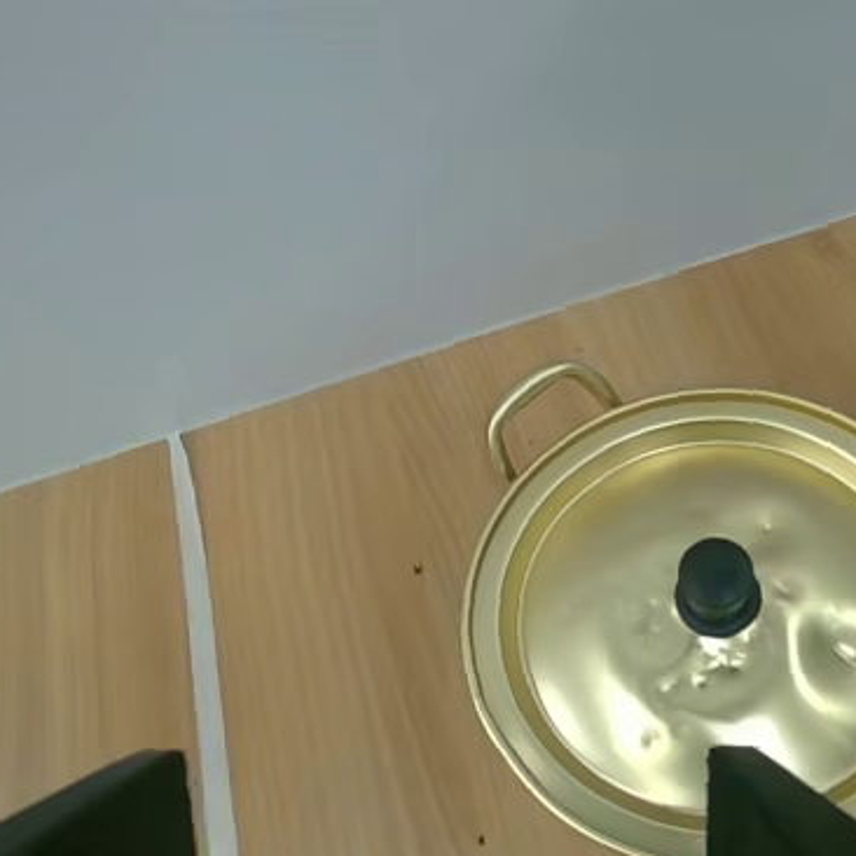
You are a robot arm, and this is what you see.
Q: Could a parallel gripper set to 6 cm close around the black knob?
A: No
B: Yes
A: B: Yes
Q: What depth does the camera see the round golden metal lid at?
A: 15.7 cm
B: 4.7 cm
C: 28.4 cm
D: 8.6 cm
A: C: 28.4 cm
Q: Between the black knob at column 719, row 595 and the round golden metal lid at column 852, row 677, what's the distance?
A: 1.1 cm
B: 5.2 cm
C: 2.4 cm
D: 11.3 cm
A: B: 5.2 cm
